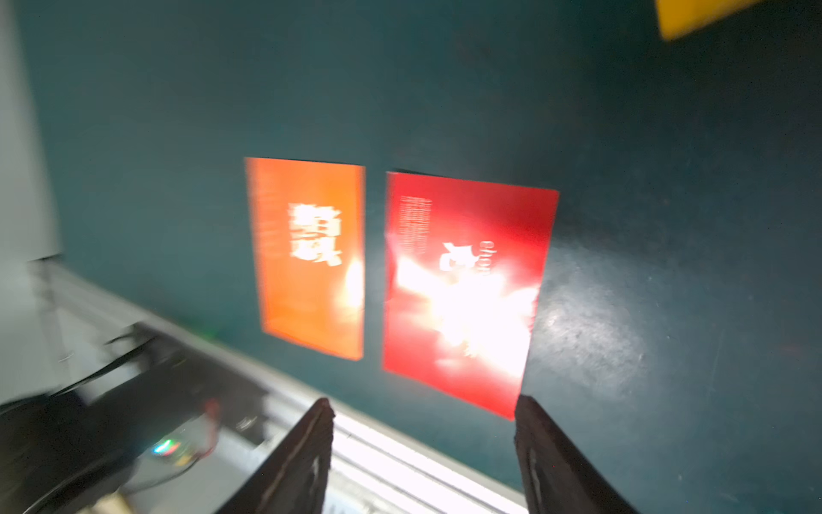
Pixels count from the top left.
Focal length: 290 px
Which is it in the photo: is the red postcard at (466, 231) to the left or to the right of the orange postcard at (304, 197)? right
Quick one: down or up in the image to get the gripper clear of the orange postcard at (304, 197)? down
